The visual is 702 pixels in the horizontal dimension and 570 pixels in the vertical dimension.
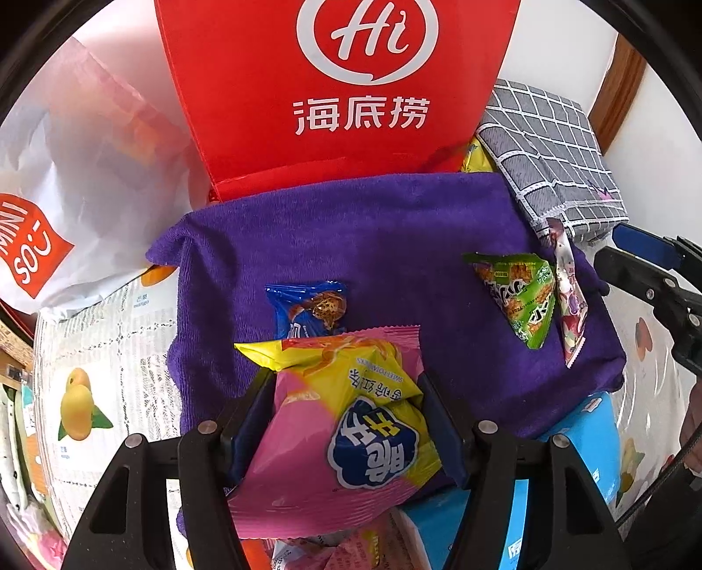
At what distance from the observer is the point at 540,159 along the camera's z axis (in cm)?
20.0

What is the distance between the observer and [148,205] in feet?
0.478

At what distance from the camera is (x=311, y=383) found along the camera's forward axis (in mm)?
85

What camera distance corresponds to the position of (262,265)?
191mm

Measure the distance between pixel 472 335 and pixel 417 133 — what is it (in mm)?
158

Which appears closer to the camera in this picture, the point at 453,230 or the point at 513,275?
the point at 513,275

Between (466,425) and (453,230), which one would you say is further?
(453,230)

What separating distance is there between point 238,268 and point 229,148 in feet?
0.286

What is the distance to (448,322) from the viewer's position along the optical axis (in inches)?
7.17

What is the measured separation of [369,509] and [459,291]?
162 millimetres

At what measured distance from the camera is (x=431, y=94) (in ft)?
0.460

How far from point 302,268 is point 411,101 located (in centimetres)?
14.6

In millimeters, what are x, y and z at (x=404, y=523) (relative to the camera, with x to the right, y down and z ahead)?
(29, 110, 99)

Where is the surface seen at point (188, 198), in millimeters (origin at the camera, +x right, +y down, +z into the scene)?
(-130, -87, 183)

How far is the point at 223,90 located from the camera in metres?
0.105

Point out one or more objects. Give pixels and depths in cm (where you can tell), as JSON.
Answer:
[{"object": "blue foil packet", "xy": [309, 307], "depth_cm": 16.6}, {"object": "pink-and-yellow crinkly snack bag", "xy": [347, 421], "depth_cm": 8.0}, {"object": "purple towel", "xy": [386, 236], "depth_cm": 20.8}, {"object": "white plastic bag", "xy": [88, 175]}]

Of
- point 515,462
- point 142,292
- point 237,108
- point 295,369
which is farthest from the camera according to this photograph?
point 142,292

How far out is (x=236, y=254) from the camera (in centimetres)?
18.7
